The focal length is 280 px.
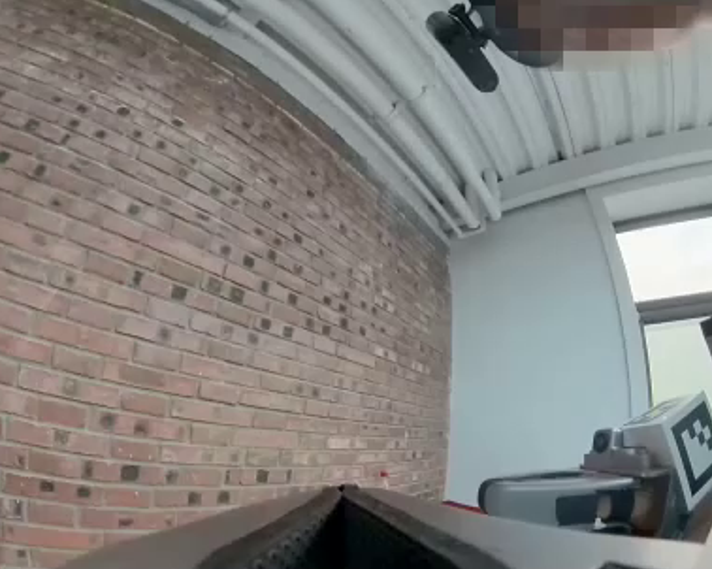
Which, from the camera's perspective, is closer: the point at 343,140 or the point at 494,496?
the point at 494,496

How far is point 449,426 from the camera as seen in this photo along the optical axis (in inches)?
63.53

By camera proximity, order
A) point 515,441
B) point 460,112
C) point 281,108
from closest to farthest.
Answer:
point 281,108, point 515,441, point 460,112

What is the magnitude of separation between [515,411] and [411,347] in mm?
737

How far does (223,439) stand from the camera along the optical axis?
63.4 cm

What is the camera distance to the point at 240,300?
80.3cm

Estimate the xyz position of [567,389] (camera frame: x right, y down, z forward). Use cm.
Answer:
(117.5, 51.2, 129.2)

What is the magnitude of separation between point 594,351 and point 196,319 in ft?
6.082

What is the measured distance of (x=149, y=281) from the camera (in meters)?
0.620

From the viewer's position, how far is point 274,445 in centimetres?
74.0

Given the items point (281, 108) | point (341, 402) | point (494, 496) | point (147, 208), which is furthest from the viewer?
point (281, 108)

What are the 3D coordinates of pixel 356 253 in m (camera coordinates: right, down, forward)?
(0.005, -0.140, 1.293)

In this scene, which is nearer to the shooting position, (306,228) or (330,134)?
(306,228)

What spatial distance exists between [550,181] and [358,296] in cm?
158.3

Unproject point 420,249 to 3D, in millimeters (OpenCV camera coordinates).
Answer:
(410, -226, 1820)

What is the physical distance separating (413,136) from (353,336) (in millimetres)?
1038

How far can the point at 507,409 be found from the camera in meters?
1.446

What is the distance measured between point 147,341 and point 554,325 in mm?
1919

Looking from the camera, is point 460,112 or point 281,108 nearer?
point 281,108

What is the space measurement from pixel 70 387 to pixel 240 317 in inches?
18.71

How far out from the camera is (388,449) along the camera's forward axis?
1129 millimetres

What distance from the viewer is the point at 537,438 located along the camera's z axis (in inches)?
49.78

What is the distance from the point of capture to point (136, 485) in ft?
1.429
